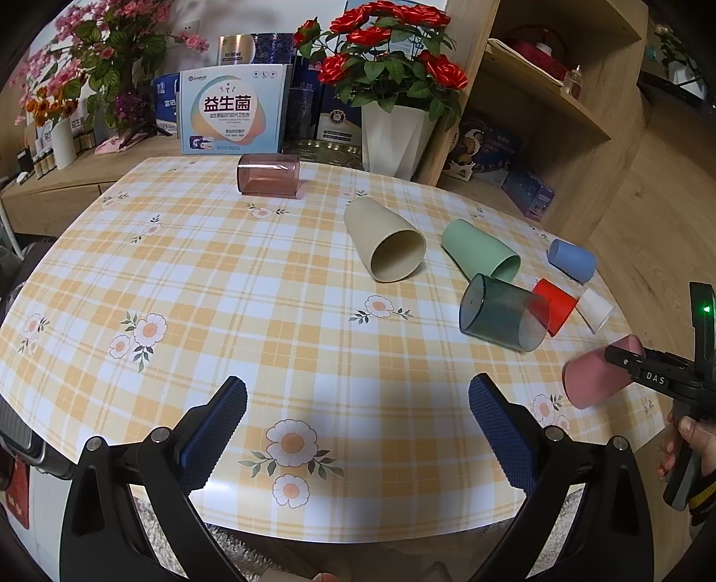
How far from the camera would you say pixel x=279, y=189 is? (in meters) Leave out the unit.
0.390
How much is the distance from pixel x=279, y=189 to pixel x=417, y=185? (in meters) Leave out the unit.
0.293
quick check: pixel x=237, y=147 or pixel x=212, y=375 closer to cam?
pixel x=212, y=375
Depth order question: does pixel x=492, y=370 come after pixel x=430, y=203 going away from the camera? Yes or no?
No.
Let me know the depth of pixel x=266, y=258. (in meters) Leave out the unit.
0.308
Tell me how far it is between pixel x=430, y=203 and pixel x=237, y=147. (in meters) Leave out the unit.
0.474
